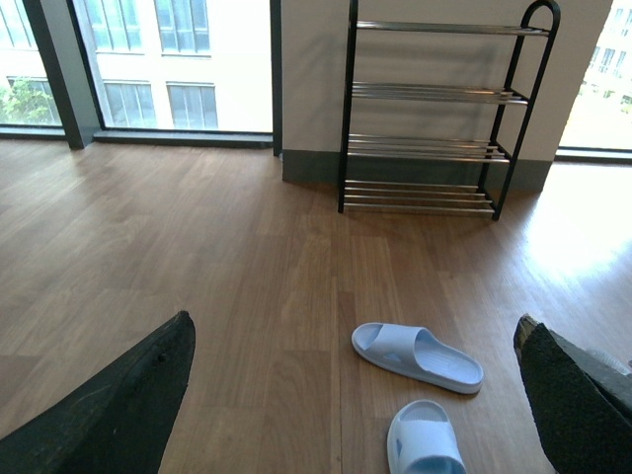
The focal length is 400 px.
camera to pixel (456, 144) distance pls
Roughly 1.400 m
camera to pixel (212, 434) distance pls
Roughly 0.609 m
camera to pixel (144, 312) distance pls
Roughly 0.831 m
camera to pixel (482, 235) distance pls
Roughly 1.133 m
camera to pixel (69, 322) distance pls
Roughly 0.805 m
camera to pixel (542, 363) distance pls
Roughly 0.086 m
